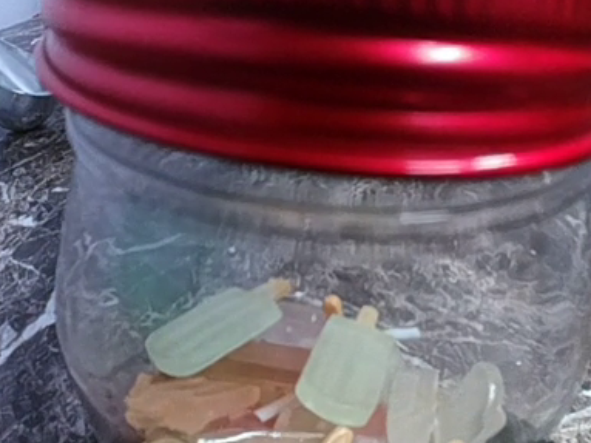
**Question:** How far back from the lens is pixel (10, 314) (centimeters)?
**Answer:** 17.8

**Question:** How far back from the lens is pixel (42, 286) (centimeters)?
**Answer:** 19.2

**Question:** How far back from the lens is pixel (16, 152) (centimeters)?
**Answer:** 28.3

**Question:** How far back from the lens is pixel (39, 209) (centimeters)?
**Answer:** 23.6

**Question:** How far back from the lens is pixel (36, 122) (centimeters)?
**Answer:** 30.2

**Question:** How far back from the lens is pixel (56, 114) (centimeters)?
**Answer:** 32.8

